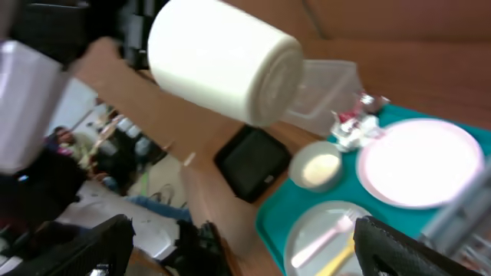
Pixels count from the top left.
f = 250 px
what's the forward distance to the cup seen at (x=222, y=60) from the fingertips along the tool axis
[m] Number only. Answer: 0.064
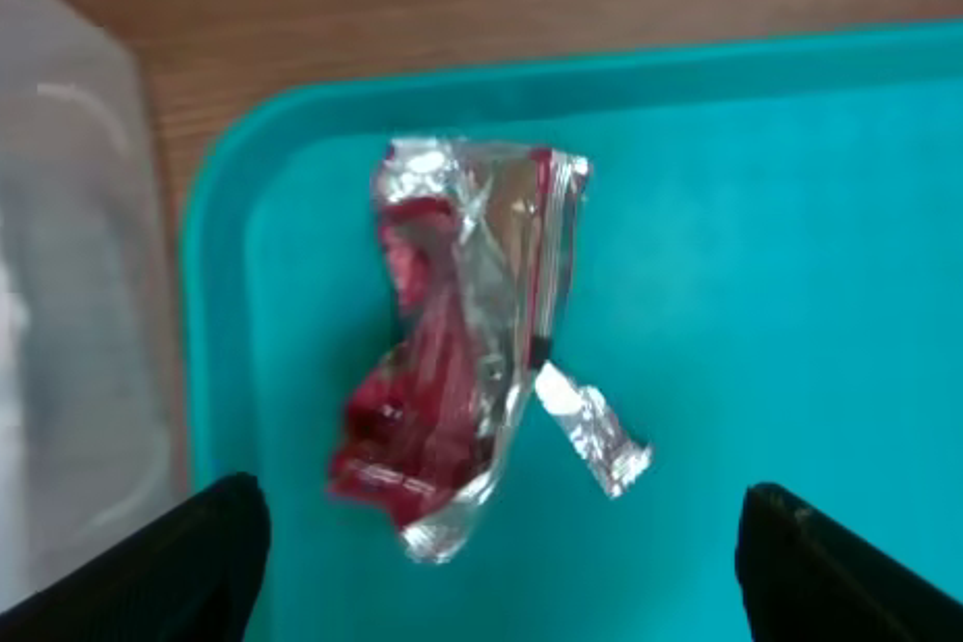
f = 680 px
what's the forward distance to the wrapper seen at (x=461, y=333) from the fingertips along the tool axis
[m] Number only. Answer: 0.087
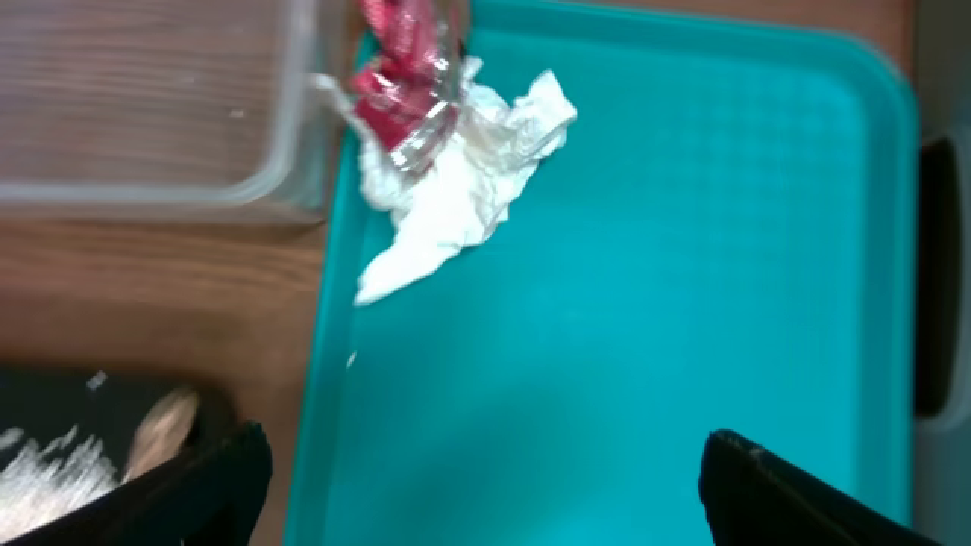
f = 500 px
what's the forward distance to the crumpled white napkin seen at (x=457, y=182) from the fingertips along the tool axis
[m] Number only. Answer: 0.166
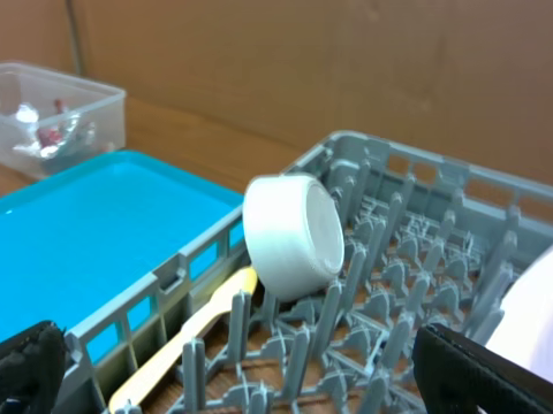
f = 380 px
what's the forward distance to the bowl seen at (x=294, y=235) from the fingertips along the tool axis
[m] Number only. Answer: 0.181
